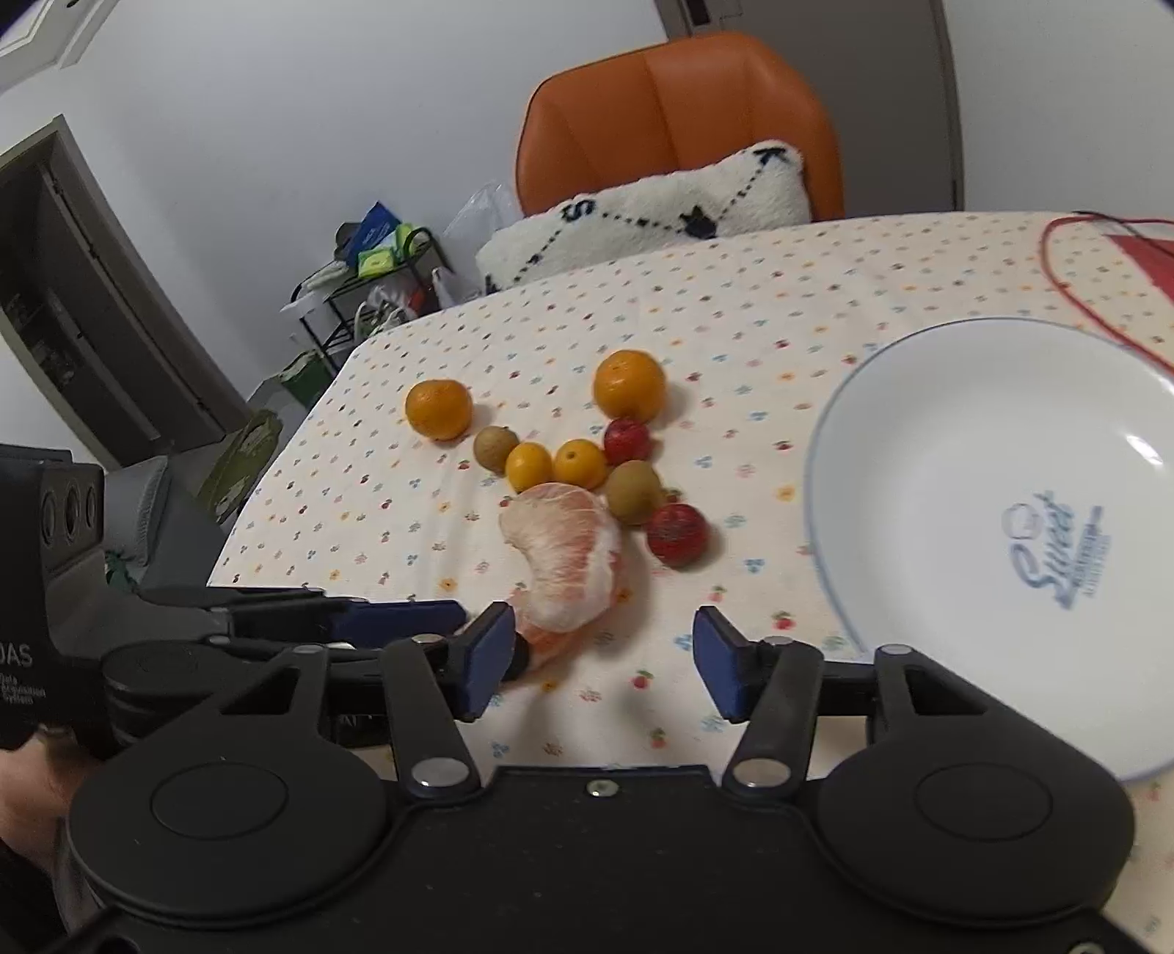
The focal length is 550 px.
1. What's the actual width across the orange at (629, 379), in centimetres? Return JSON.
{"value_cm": 3.8}
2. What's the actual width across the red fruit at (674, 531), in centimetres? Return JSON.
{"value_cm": 2.5}
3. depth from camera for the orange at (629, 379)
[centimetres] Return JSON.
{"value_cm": 27.2}
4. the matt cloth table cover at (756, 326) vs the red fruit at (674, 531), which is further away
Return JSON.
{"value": "matt cloth table cover"}
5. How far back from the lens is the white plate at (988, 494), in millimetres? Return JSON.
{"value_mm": 186}
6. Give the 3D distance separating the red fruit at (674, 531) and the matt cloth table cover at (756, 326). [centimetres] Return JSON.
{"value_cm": 17.1}
